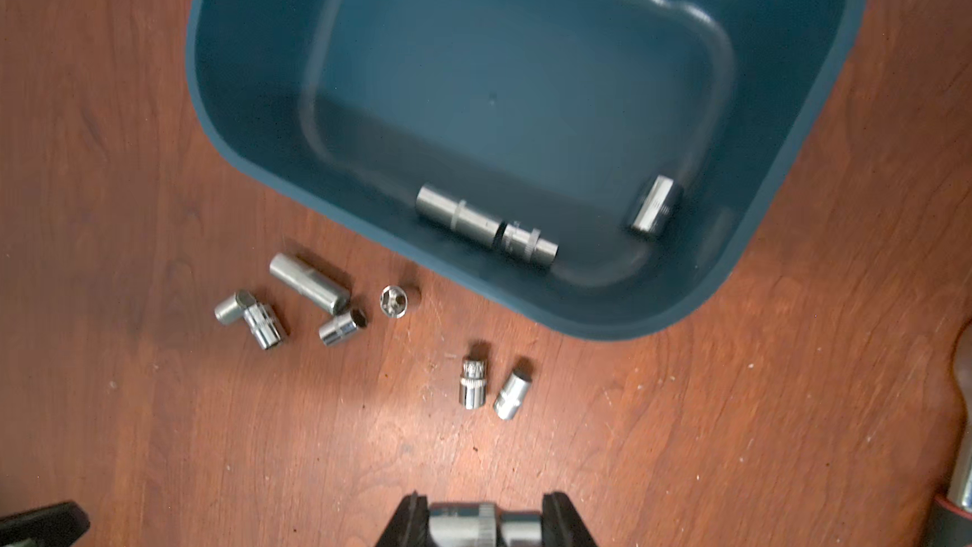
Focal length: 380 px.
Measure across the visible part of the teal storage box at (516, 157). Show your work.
Actual span ≈ 22.3 cm
Endpoints: (224, 157), (796, 157)
Span in the image = 796 - 224 = 572 px
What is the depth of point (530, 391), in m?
0.221
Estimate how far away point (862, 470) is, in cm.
19.0
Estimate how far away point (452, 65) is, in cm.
20.5
